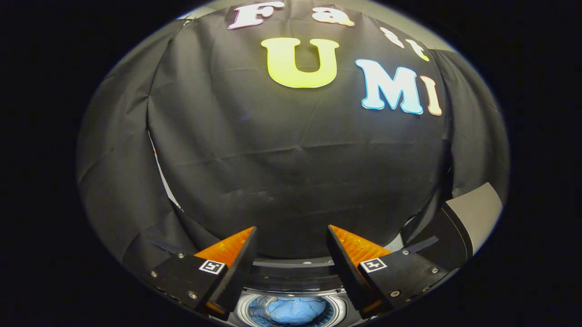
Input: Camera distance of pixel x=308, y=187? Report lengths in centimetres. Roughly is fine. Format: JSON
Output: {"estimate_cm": 65}
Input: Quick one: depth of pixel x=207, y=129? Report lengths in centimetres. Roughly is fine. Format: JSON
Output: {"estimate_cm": 46}
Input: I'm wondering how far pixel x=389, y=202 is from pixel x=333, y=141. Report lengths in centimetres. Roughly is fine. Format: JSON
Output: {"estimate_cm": 56}
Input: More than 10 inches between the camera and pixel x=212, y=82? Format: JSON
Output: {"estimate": true}
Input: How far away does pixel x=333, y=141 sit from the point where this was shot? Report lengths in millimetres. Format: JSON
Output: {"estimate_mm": 578}
